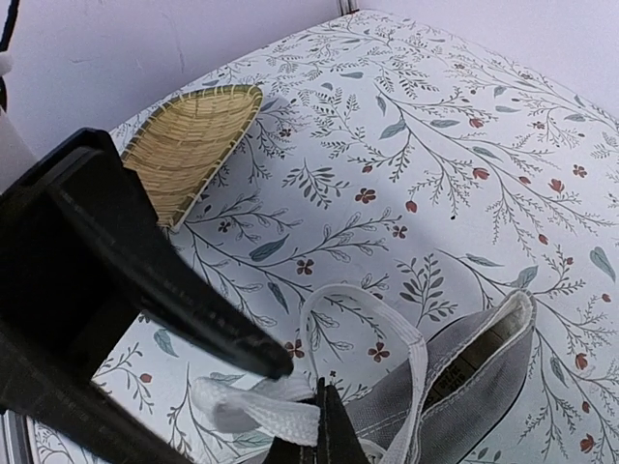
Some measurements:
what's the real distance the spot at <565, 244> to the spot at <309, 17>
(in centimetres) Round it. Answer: about 62 centimetres
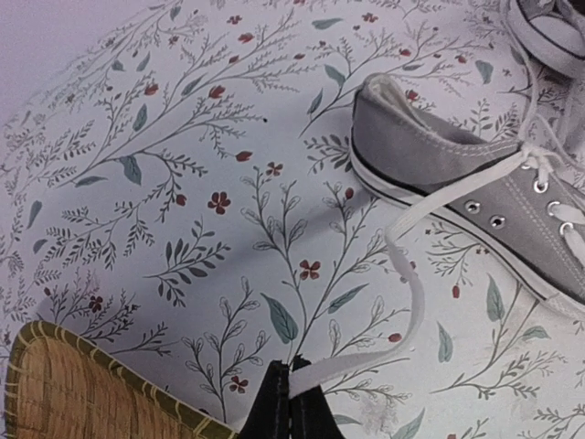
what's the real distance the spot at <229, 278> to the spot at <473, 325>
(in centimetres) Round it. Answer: about 16 centimetres
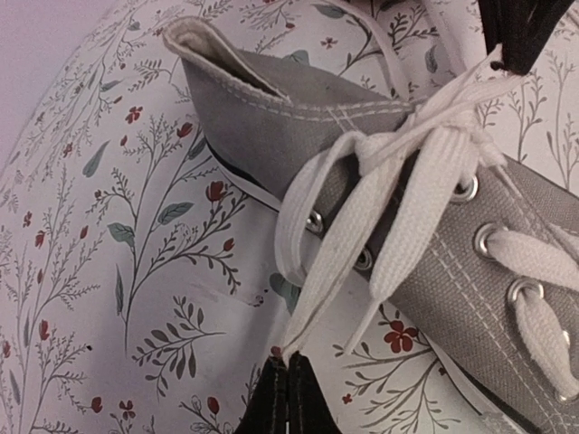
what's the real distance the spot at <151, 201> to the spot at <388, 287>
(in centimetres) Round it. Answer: about 14 centimetres
